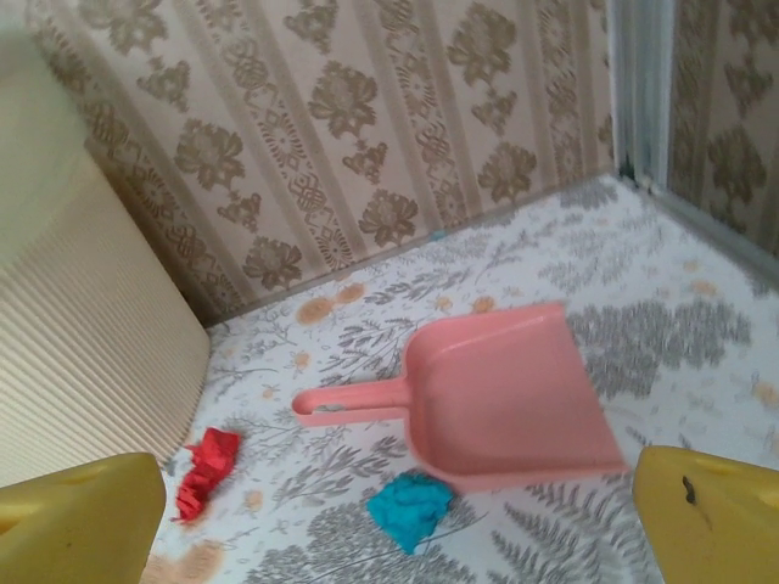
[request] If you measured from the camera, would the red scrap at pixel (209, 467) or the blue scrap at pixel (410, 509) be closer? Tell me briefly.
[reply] The blue scrap, it seems.
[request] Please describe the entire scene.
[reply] A pink dustpan lies on a white surface printed with grey foliage and orange accents, with a red crumpled scrap and a blue one nearby. A ribbed cream object stands on the left, and the wall behind is covered in a beige and brown floral, striped pattern. Two yellow gripper fingers are visible at the lower left and lower right edges.
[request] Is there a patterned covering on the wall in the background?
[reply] Yes, the wall has a patterned covering.
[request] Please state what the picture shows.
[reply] The picture shows a pink dustpan and two crumpled scraps, one red and one blue, on a surface with a botanical print, with yellow gripper fingers at the lower corners.
